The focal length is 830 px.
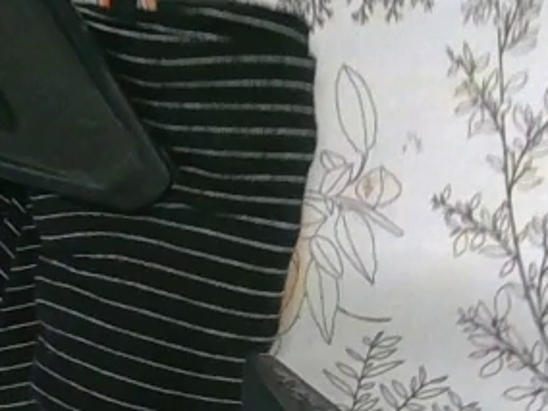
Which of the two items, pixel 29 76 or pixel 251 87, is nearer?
pixel 29 76

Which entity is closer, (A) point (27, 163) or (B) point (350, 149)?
(A) point (27, 163)

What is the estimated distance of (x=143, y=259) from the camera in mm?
194

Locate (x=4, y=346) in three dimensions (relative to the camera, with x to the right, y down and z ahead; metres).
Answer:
(-0.069, 0.036, 0.205)

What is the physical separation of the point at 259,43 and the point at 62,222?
0.062 metres

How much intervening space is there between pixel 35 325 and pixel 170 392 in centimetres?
3.8

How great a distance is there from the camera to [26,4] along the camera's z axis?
163 mm

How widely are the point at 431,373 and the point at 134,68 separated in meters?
0.098

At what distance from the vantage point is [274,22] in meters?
0.201

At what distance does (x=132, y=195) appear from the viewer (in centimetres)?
18.4

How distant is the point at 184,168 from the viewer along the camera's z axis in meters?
0.195

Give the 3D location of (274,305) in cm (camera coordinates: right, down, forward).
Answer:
(0.0, 2.4, 19.8)

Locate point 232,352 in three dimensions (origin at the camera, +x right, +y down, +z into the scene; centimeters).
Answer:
(-1.0, 3.5, 19.6)

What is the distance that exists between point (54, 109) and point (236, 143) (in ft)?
0.145

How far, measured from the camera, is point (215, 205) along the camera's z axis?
19.5cm

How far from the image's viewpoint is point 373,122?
20.0cm

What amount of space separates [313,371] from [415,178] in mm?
51

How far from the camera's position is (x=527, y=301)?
0.192 meters

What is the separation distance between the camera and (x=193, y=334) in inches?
7.67

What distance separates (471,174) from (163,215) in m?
0.069
